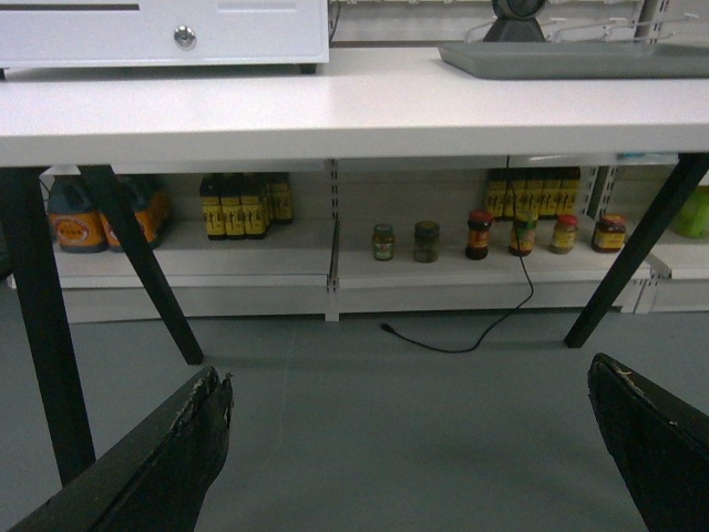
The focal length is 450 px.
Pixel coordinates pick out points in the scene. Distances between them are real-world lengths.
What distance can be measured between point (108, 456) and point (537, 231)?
153.9cm

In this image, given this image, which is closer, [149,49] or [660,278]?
[149,49]

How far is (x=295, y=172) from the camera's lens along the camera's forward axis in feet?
4.910

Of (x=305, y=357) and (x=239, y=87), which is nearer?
(x=239, y=87)

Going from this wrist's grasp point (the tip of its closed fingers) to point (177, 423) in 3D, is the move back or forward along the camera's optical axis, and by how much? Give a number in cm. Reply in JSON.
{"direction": "back", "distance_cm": 2.0}

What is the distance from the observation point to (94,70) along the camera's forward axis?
21.70 inches

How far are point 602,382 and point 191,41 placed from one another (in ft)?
1.698

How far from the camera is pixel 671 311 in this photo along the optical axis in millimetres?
1372

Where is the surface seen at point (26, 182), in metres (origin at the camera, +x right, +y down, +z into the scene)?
(-0.380, -0.104, 0.504)

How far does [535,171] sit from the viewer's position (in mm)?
1454

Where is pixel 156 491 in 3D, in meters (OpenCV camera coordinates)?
(-0.034, 0.036, 0.074)

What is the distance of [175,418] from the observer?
3.16 inches

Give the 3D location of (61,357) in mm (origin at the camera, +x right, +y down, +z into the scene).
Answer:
(-406, 114, 602)

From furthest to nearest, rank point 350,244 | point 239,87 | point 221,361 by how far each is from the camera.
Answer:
point 350,244, point 221,361, point 239,87

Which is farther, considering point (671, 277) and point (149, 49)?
point (671, 277)

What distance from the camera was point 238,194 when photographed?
1345 mm

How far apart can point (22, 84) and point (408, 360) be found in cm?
97.2

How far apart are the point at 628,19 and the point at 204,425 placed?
1.652 m

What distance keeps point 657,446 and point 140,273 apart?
3.196 ft

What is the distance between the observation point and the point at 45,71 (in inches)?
20.68

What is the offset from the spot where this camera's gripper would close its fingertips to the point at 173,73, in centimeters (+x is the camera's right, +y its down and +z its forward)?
(-23.1, -25.9, 42.6)

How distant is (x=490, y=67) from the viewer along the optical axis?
47.7cm

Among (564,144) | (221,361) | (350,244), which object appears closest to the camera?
(564,144)

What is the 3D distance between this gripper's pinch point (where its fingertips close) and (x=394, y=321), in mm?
1248

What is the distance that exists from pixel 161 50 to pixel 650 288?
1.392m

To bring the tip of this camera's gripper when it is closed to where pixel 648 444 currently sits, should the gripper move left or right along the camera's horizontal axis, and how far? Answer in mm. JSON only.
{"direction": "right", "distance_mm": 45}

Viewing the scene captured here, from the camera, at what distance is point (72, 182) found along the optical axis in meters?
1.257
